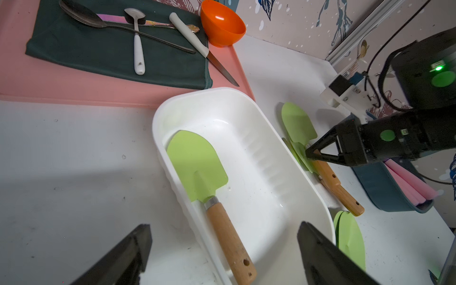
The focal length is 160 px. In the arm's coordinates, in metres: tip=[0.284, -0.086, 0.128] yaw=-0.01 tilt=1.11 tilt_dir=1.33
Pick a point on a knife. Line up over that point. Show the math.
Knife: pixel (176, 21)
Going straight down, the gripper lands at: (183, 241)
Offset right in the picture ≈ -0.075 m
Offset up in the picture ≈ 0.373 m
Picture right, in the arm's axes = (cos(yaw), sin(yaw)) = (cos(-0.01), sin(-0.01)) = (1.000, -0.010)
Picture up, in the arm's axes = (-sin(yaw), cos(yaw)) = (0.010, 1.000)
Move = offset right · picture right + offset up · picture up = -0.075 · (1.000, -0.010) + 0.373 · (0.010, 1.000) = (-0.071, 0.374) m
Goal = tip + move = (0.284, -0.086) + (-0.071, 0.374) = (0.213, 0.288) m
Distance to move = √((-0.071)² + 0.374²) = 0.381 m
Lined up already (within 0.02 m)? 0.381 ≥ 0.02, so no
